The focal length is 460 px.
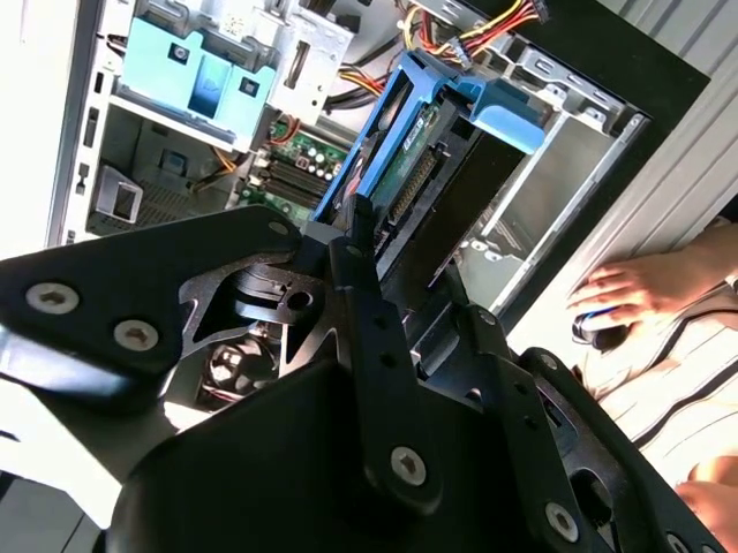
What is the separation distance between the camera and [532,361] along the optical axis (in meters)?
0.121

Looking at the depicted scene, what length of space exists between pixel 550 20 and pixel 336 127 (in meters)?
0.234

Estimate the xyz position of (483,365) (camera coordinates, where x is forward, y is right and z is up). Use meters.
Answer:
(0.103, 0.026, -0.021)

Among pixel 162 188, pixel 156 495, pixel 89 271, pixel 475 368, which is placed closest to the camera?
pixel 156 495

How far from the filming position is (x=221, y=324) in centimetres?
10.3

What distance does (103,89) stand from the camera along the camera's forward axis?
272 millimetres

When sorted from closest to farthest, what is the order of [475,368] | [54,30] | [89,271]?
[89,271] → [475,368] → [54,30]

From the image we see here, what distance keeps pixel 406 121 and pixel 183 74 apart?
17.7 centimetres

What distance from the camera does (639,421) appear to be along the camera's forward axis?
2.308 feet

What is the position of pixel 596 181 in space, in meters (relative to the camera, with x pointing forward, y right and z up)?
(0.324, 0.164, 0.066)

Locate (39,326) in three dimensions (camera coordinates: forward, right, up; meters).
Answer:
(0.063, -0.046, -0.007)

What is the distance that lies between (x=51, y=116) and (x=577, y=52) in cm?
32.1

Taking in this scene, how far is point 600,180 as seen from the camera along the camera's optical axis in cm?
32.3

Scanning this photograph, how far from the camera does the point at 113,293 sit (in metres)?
0.073

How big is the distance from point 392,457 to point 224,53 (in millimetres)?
271

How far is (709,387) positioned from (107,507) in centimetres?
77.7

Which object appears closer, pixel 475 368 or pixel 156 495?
pixel 156 495

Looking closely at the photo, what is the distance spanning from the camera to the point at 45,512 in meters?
1.364

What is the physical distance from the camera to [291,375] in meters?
0.081

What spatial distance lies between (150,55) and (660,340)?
0.725 metres

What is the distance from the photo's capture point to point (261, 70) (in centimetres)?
27.0

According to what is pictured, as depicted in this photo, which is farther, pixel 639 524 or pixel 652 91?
pixel 652 91

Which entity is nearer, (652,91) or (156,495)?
(156,495)
